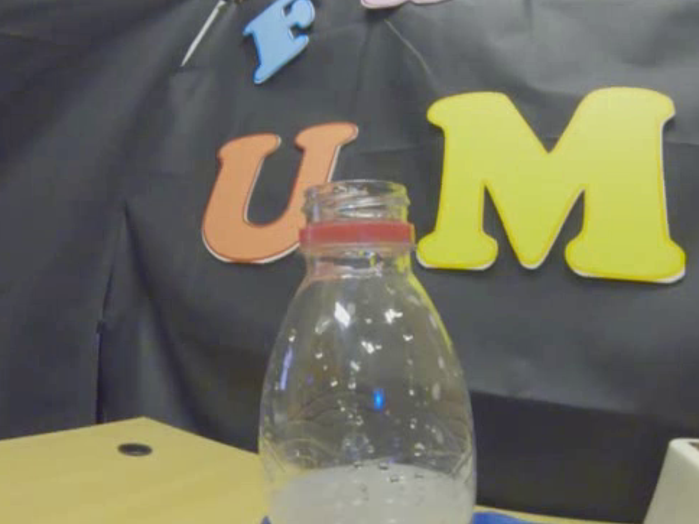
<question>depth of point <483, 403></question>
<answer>52.6 centimetres</answer>
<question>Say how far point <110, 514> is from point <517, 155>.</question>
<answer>71.5 centimetres</answer>
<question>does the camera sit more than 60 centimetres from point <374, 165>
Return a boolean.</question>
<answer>true</answer>
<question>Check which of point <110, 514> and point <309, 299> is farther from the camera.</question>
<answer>point <110, 514></answer>
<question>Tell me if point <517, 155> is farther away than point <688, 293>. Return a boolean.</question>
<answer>true</answer>
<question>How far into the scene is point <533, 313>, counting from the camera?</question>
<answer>52.6 centimetres</answer>
